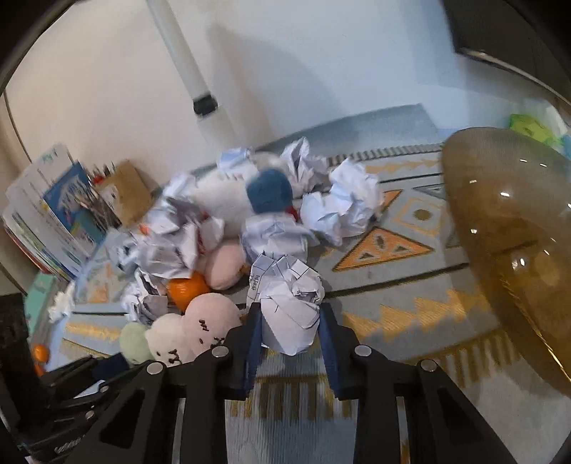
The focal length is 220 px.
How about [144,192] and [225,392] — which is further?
[144,192]

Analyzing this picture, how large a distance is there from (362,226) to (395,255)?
3.6 cm

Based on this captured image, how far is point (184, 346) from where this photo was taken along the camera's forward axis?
11.9 cm

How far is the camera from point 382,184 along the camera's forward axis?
22.3 cm

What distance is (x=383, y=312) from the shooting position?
5.33 inches

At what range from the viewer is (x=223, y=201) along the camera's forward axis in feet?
0.524

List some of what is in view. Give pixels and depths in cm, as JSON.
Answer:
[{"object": "crumpled paper ball", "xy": [291, 303], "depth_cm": 11.2}]

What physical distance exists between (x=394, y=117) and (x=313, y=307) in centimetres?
34.9

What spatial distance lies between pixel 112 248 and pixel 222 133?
0.220 meters

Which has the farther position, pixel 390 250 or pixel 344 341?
pixel 390 250

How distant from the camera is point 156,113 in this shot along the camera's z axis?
0.293m

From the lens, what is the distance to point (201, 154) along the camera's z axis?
36.5 centimetres

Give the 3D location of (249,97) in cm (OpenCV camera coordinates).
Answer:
(-6.3, -25.0, 29.0)

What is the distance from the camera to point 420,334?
0.116 m

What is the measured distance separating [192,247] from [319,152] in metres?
0.248

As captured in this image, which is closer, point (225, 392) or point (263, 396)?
point (225, 392)

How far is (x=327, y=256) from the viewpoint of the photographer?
18.1 cm

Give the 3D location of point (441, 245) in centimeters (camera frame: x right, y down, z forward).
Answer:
(12.8, -0.5, 15.1)
